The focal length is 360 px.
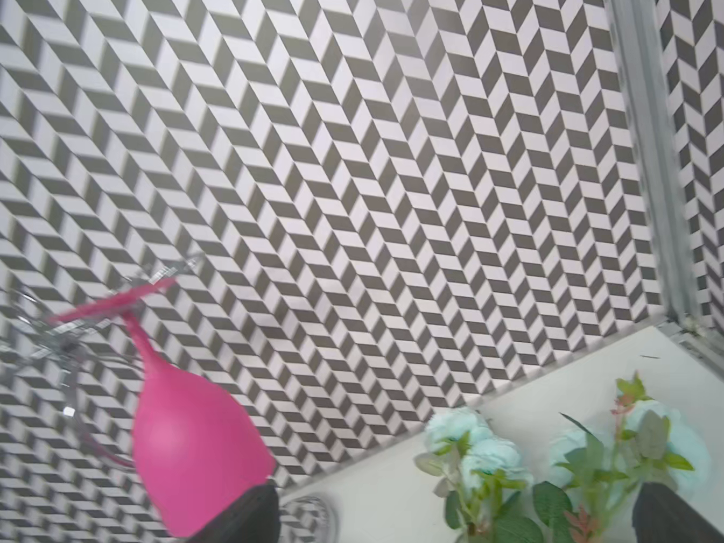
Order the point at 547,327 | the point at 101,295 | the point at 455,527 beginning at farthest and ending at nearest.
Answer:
the point at 101,295 > the point at 547,327 > the point at 455,527

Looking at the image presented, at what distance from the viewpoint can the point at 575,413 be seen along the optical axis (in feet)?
1.22

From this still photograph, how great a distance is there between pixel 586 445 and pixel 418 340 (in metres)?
0.24

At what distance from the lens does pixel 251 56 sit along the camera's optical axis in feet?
1.32

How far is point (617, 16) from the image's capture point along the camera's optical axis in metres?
0.32

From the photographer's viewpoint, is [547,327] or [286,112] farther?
[547,327]

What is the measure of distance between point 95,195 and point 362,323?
12.57 inches

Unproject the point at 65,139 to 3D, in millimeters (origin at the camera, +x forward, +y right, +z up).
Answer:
(451, -293, 123)

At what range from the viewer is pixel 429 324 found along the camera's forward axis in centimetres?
48.2

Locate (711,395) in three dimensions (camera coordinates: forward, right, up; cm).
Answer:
(29.7, 35.3, -11.7)

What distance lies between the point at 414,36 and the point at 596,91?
0.656 ft

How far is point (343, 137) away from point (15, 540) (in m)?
0.75

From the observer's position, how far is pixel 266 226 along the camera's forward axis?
0.46 meters

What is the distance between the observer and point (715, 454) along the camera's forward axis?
0.25m

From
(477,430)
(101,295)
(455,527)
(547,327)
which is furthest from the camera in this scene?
(101,295)

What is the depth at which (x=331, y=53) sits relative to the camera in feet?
1.28

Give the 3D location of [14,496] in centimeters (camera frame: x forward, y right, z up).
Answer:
(61.8, -48.7, -30.4)

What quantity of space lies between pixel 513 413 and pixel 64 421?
1.979 feet

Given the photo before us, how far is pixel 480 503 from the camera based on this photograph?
32.7cm

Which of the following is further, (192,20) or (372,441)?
(372,441)

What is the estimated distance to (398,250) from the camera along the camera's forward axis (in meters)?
0.46

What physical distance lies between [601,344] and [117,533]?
785 mm

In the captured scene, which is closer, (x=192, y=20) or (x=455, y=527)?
(x=455, y=527)
